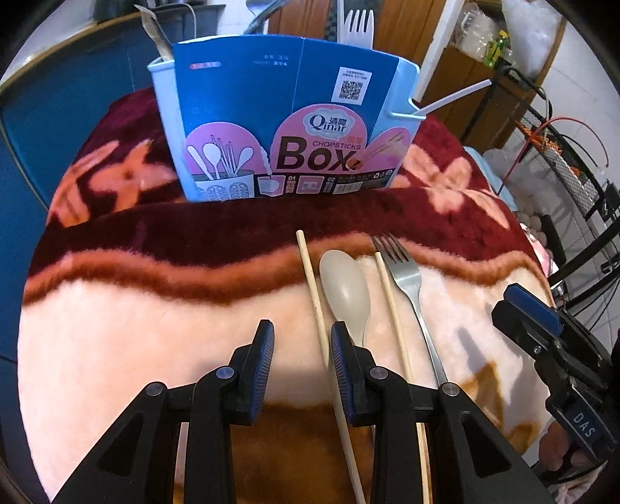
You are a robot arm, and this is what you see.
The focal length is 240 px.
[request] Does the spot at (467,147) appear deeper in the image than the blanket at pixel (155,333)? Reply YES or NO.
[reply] YES.
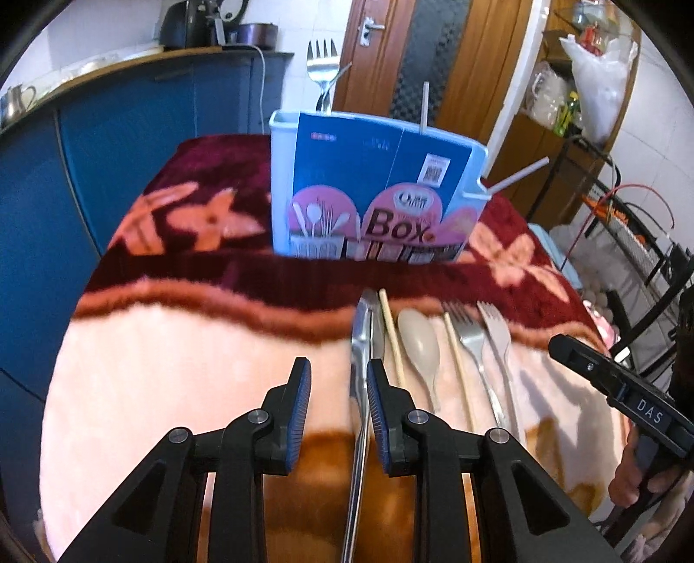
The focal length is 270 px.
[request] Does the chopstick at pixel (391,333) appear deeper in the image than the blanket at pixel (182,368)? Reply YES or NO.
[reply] YES.
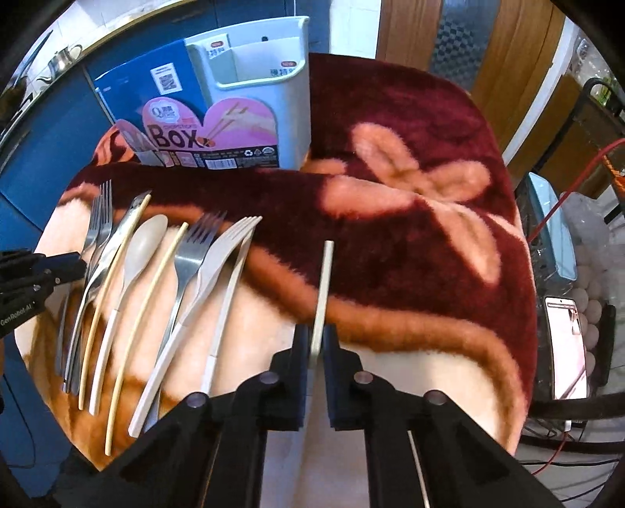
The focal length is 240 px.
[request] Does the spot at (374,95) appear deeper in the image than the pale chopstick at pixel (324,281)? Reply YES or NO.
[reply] YES.
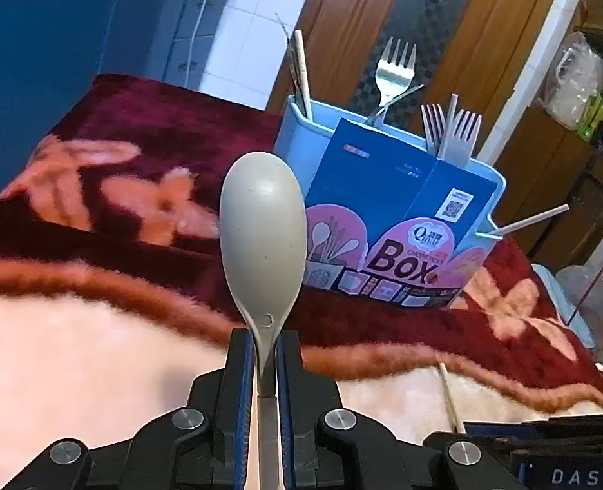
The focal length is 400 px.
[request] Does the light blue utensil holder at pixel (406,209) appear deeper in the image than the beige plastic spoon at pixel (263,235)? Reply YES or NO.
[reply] YES.
